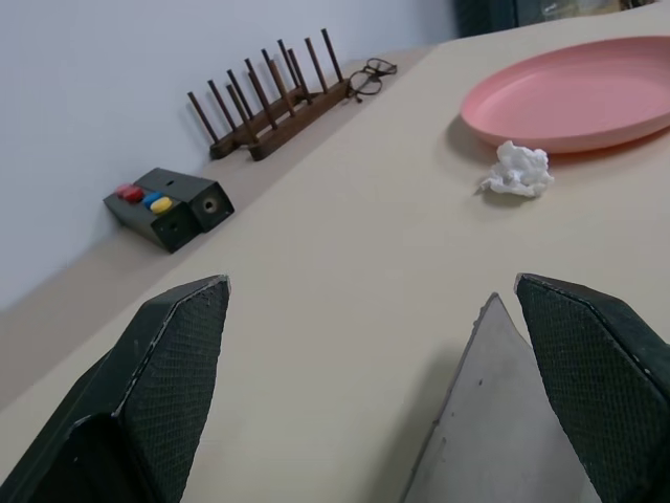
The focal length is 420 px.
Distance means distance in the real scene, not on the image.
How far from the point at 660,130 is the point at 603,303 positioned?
306 mm

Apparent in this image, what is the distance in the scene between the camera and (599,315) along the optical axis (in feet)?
0.231

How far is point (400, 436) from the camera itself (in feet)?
0.598

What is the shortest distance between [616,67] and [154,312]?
465 millimetres

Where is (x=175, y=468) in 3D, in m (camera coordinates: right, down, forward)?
(-0.027, 0.036, 0.068)

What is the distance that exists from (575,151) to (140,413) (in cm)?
32.4

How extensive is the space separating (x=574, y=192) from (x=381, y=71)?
1.492 ft

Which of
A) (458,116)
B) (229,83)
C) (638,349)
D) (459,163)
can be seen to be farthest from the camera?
(229,83)

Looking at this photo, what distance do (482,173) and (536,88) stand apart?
0.508 feet

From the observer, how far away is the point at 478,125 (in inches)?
14.67

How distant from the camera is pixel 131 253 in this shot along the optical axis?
46.6 cm

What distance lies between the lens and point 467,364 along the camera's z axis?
0.144 metres

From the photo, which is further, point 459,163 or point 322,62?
point 322,62

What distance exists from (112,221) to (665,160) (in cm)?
57.6

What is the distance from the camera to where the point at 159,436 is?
0.064 metres

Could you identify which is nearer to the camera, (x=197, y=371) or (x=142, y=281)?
(x=197, y=371)

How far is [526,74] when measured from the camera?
0.423 metres

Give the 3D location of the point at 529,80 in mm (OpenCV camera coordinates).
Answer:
(200, -180, 421)

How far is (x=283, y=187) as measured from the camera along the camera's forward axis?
1.486 feet

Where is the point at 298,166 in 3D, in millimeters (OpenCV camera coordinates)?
(-42, -103, 484)

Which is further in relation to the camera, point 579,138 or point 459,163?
point 459,163

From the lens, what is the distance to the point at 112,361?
6.4 cm

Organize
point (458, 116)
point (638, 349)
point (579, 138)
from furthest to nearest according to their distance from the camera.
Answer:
point (458, 116) → point (579, 138) → point (638, 349)
